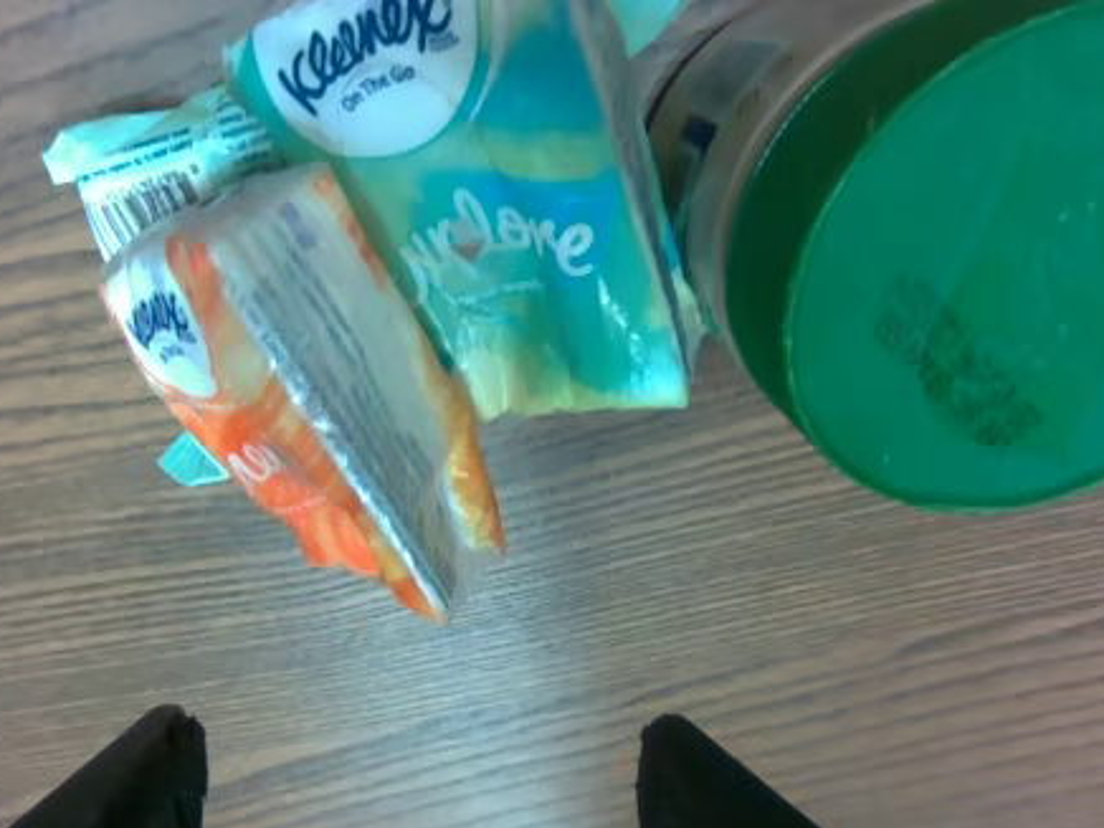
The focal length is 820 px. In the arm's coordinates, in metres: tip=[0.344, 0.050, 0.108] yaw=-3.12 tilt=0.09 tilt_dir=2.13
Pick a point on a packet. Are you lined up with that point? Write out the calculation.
Packet: at (259, 307)
Going straight down, the gripper lands at: (429, 532)
Offset right in the image ~ -0.023 m
Offset up in the image ~ 0.039 m
Image right, in the arm's axes = (cos(yaw), sin(yaw)) = (cos(-3.12), sin(-3.12)) = (-1.000, -0.022)
Image up, in the arm's axes = (-sin(yaw), cos(yaw)) = (0.022, -1.000)
Move = offset right * image right + offset up * image up = -0.023 * (-1.000, -0.022) + 0.039 * (0.022, -1.000) = (0.024, -0.038) m
New position = tip + move = (0.344, 0.050) + (0.024, -0.038) = (0.368, 0.012) m
Length of the move = sqrt(0.024**2 + (-0.038)**2) = 0.045 m
Lined up (within 0.02 m)? 0.045 >= 0.02, so no
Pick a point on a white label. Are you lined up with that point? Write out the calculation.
White label: at (365, 62)
Going straight down, the gripper lands at: (429, 532)
Offset right in the image ~ -0.008 m
Offset up in the image ~ 0.069 m
Image right, in the arm's axes = (cos(yaw), sin(yaw)) = (cos(-3.12), sin(-3.12)) = (-1.000, -0.022)
Image up, in the arm's axes = (-sin(yaw), cos(yaw)) = (0.022, -1.000)
Move = offset right * image right + offset up * image up = -0.008 * (-1.000, -0.022) + 0.069 * (0.022, -1.000) = (0.010, -0.069) m
New position = tip + move = (0.344, 0.050) + (0.010, -0.069) = (0.354, -0.019) m
Length of the move = sqrt(0.010**2 + (-0.069)**2) = 0.070 m
Lined up (within 0.02 m)? 0.070 >= 0.02, so no
